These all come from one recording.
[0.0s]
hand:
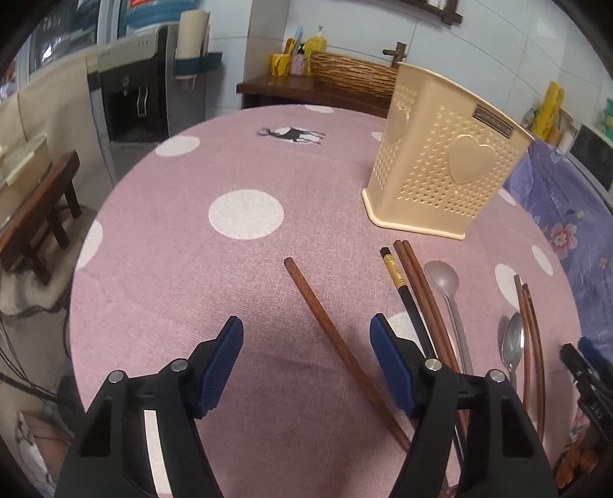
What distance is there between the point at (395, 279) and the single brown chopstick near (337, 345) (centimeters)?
7.8 cm.
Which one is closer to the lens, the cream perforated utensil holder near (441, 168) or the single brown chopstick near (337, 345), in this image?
The single brown chopstick.
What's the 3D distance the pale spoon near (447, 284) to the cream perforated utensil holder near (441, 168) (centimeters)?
10.4 cm.
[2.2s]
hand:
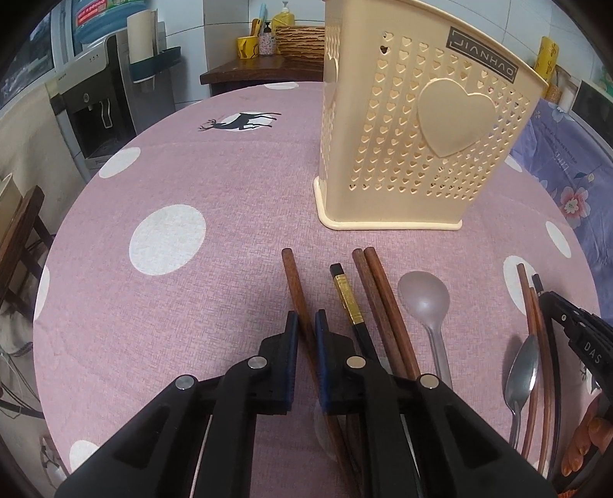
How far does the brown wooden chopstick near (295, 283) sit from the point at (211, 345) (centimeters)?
6.2 cm.
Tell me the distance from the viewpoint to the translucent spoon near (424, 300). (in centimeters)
13.7 cm.
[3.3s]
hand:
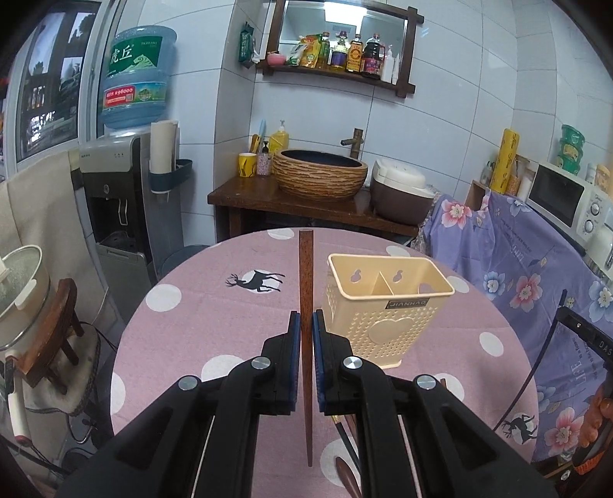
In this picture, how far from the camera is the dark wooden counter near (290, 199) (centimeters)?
84.5 cm.
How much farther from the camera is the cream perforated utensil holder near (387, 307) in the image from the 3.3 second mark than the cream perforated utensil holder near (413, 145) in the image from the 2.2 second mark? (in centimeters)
10.5 cm.
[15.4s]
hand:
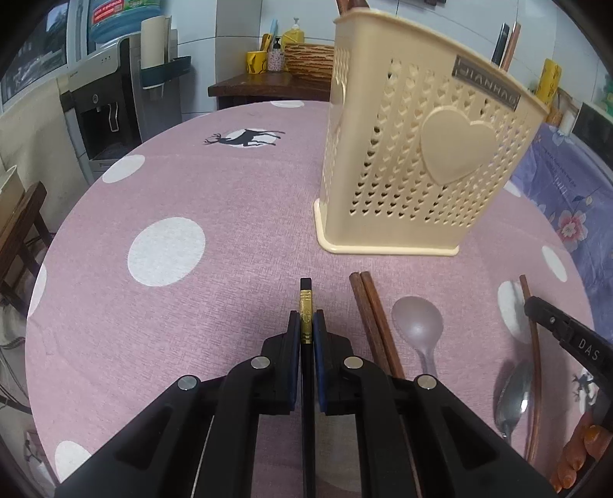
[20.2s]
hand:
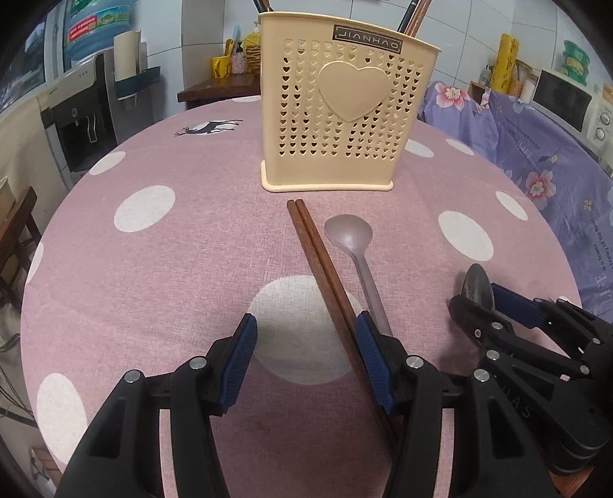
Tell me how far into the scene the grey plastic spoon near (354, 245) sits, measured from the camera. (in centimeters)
17.1 cm.
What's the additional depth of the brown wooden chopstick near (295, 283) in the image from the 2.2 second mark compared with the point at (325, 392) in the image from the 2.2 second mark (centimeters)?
7.7 cm.
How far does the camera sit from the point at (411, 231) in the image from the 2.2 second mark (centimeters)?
17.6 cm.
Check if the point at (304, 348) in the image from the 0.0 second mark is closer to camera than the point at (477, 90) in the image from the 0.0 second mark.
Yep.
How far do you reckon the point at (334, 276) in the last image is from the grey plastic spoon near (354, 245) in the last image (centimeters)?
3.6 cm.
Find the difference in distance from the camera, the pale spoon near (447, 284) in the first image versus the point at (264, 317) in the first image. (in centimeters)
3.7 cm.
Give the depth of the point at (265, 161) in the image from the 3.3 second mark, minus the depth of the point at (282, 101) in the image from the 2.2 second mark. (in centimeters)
71.2 cm.
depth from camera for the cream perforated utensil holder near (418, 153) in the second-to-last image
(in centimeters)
11.2 cm.
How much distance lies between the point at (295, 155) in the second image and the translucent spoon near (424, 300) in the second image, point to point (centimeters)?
17.9 cm.
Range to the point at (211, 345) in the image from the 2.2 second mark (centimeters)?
11.7 cm.
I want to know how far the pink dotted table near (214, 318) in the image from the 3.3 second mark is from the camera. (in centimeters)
34.7 cm.
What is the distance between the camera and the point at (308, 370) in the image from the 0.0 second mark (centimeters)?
13.1 cm.
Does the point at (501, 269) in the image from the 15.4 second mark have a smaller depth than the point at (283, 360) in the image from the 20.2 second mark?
Nope.
